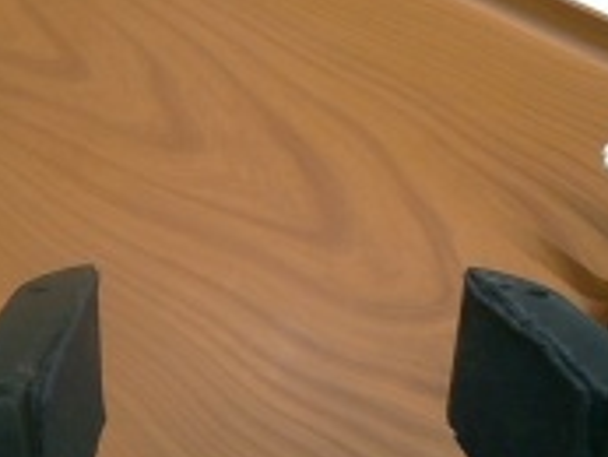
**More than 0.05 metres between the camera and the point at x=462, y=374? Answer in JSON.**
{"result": true}

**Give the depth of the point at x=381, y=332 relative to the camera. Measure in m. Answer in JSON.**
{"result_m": 0.199}

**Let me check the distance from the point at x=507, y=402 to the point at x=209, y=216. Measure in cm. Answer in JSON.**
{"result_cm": 13.9}

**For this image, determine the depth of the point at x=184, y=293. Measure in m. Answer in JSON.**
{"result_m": 0.200}

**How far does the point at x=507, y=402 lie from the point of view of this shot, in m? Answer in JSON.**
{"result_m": 0.091}

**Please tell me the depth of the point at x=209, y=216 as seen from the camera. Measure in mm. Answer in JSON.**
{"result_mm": 219}

